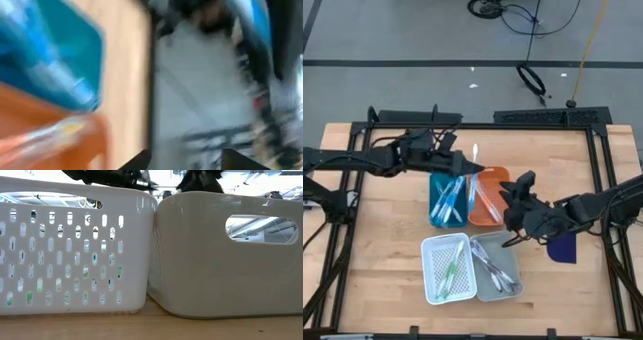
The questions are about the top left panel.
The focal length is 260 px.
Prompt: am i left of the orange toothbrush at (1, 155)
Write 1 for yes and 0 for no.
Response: 0

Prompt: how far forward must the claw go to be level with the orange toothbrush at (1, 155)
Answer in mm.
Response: around 113 millimeters

